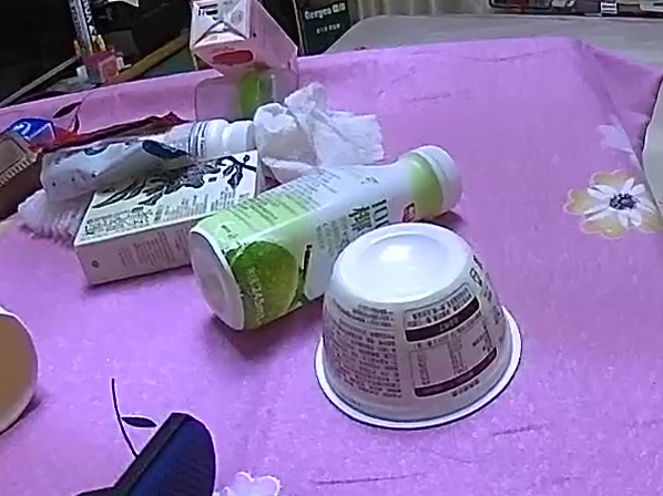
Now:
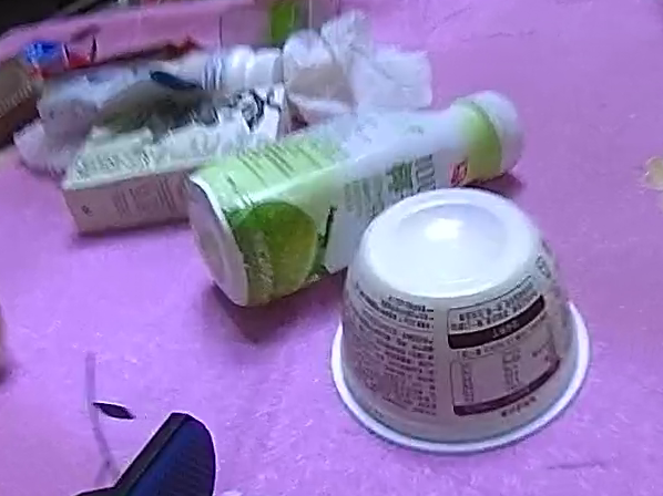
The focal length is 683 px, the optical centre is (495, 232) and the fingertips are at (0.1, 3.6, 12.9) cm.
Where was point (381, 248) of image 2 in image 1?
[349, 270]
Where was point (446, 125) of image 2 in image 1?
[396, 175]
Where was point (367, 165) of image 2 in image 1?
[334, 211]
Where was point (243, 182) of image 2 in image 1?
[236, 228]
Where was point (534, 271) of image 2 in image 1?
[469, 279]
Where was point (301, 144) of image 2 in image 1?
[279, 197]
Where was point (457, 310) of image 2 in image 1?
[411, 310]
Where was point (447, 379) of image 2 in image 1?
[407, 367]
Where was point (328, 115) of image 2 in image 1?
[297, 173]
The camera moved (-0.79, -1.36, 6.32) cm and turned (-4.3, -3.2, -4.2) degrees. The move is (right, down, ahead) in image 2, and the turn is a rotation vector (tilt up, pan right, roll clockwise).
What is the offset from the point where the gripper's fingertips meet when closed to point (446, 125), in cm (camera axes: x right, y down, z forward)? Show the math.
Match in image 1: (396, 175)
Lens distortion: small
Corrected for the turn = (396, 175) rotated by (4.3, 3.2, 4.2) degrees = (440, 118)
Shift in y = 118 - 125 = -7 px, too small to triangulate
Depth ≈ 29.3 cm
Right of the camera = (x - centre x) · depth / focal length = (446 - 495) · 29.3 / 683 = -2.1 cm
Down from the camera = (y - centre y) · depth / focal length = (125 - 232) · 29.3 / 683 = -4.6 cm
Offset = (right, down, depth) - fingertips = (-2.1, -4.6, 29.3) - (0.1, 3.6, 12.9) = (-2.2, -8.2, 16.4) cm
Would the fingertips close on that exact spot? no
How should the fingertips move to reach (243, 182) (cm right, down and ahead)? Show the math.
Match in image 1: (236, 228)
Lens distortion: too large to triangulate
Depth ≈ 23.8 cm
Right of the camera ≈ -9.3 cm
Down from the camera ≈ -1.9 cm
Offset = (right, down, depth) - fingertips = (-9.3, -1.9, 23.8) - (0.1, 3.6, 12.9) = (-9.4, -5.5, 10.9) cm
Would the fingertips close on that exact spot? no
